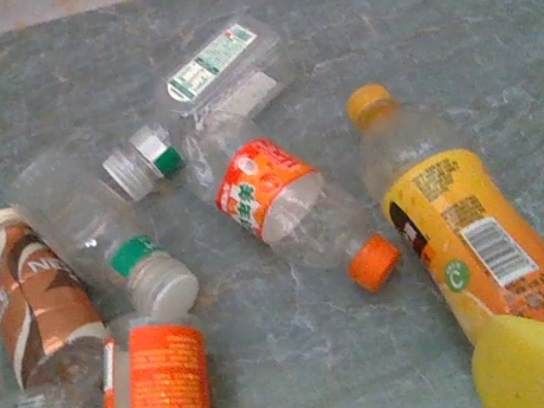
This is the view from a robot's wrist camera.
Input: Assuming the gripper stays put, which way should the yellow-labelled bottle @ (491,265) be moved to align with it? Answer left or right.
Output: Left
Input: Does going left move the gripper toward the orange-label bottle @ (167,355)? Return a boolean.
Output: True
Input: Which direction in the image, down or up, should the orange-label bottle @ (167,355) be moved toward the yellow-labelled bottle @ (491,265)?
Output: Up
